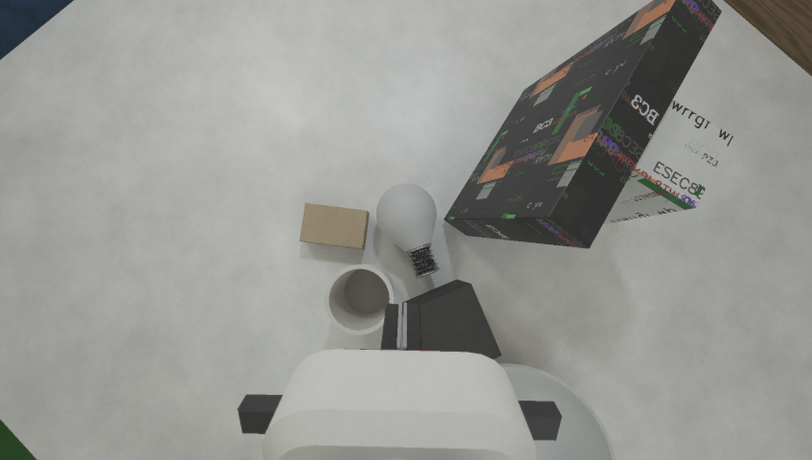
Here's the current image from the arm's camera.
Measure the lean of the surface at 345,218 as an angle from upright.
90 deg
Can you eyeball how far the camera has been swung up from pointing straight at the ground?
6 deg
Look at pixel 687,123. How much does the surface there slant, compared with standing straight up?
90 deg
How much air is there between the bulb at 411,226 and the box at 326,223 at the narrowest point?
0.010 meters
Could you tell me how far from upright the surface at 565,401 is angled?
40 deg
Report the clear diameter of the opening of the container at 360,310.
0.046 meters
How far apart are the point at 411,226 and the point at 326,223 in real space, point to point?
0.085 meters
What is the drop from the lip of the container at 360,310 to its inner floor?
0.070 meters
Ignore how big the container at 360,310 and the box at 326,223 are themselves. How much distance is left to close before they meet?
0.014 meters
